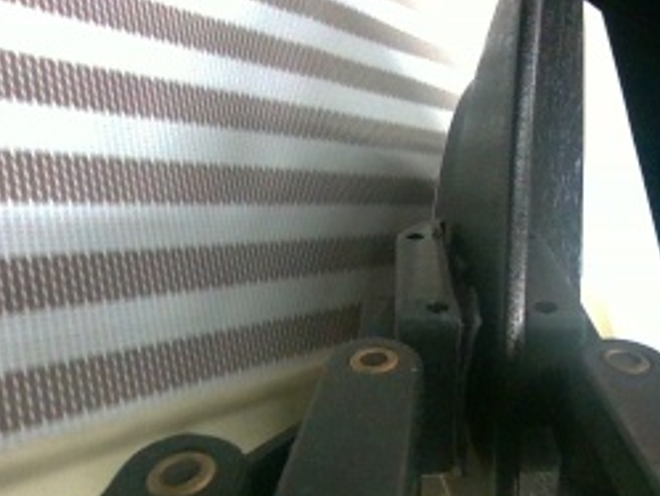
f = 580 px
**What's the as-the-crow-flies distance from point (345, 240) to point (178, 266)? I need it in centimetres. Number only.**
6.2

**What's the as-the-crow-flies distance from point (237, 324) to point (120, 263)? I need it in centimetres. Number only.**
3.4

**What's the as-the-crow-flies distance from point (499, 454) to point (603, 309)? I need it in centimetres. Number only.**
31.6

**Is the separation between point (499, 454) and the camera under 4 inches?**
yes

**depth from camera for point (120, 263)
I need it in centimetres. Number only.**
14.0

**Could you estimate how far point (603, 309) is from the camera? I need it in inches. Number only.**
13.9

